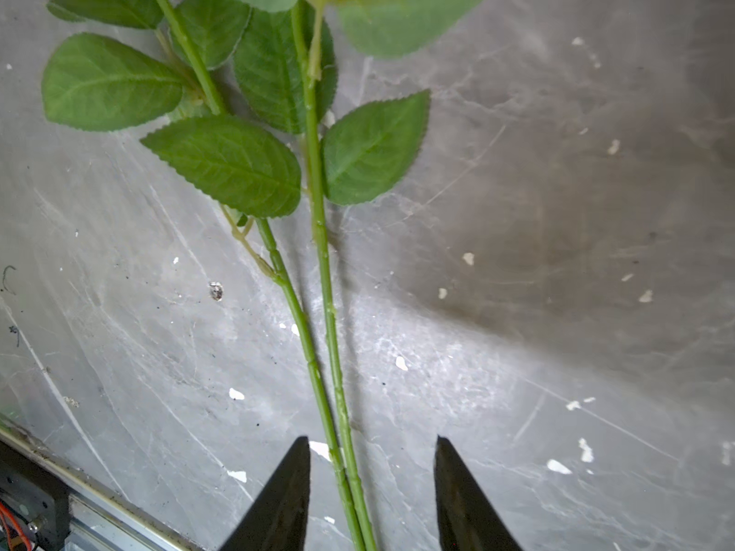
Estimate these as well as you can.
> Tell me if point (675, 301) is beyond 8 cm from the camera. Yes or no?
Yes
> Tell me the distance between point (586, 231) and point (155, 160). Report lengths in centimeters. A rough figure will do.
20 cm
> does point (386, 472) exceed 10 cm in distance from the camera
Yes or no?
Yes
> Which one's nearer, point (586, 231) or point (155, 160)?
Point (586, 231)
